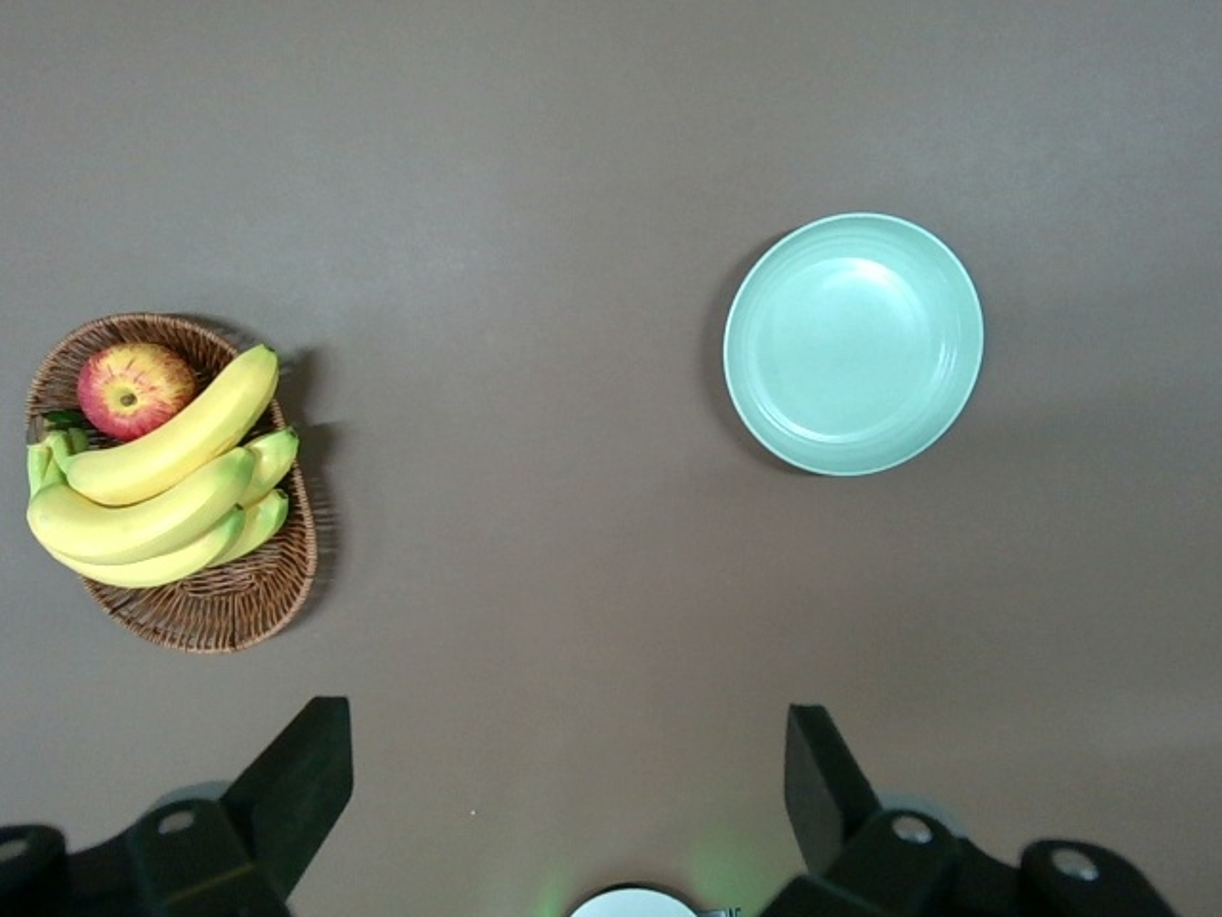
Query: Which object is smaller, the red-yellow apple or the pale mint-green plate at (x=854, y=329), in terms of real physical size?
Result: the red-yellow apple
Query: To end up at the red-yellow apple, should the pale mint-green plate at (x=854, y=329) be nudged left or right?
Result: left
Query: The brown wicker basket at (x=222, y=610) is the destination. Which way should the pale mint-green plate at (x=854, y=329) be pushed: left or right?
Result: left
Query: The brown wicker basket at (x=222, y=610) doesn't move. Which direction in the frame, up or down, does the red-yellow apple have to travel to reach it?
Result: down
